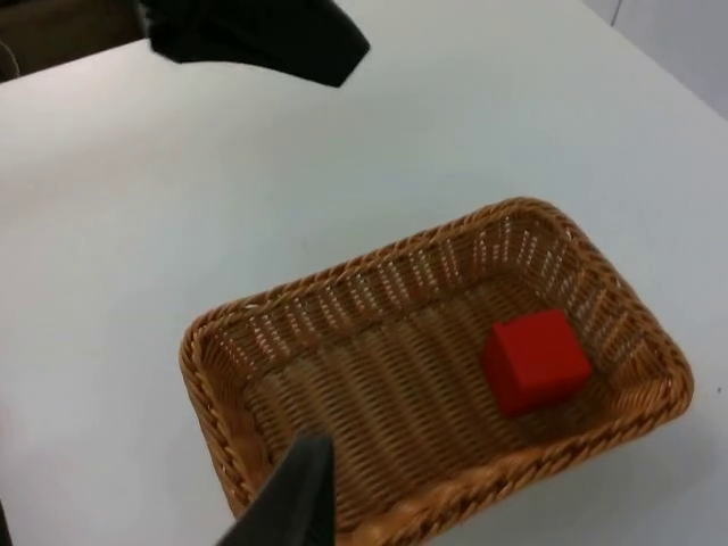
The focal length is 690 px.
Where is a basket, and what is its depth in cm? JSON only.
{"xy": [360, 352], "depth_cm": 50.1}
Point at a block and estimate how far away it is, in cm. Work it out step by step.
Pixel: (537, 366)
Edges: (486, 376), (580, 347)
Apparent span = √((580 - 486)² + (376 - 347)²) = 98 px
Real span ≈ 6.7 cm
Distance from the camera = focal length × real span / apparent span = 690 × 6.7 / 98 = 47.2 cm
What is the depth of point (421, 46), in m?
0.72
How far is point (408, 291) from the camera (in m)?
0.51
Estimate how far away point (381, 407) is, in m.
0.48
